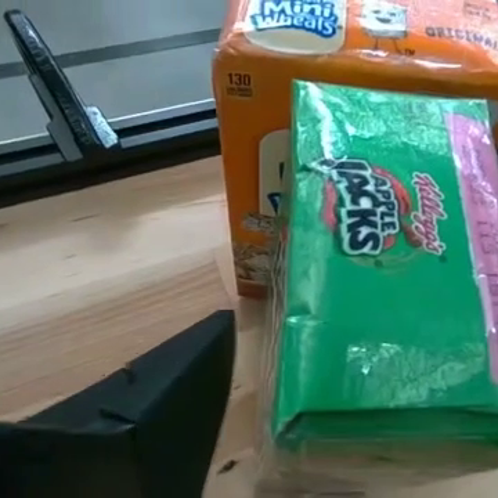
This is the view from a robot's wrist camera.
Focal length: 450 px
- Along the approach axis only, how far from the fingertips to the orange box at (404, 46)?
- 0.5 in
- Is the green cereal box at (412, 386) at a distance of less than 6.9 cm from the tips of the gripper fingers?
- Yes
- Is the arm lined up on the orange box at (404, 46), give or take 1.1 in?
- No
